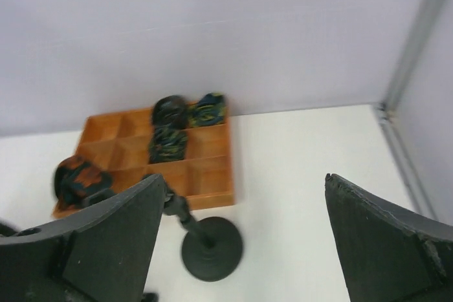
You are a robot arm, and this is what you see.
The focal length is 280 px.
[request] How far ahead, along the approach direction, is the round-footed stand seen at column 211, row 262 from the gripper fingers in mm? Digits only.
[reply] 66
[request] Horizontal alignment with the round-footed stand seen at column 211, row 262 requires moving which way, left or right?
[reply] left
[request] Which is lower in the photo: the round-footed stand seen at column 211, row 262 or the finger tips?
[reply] the round-footed stand seen at column 211, row 262
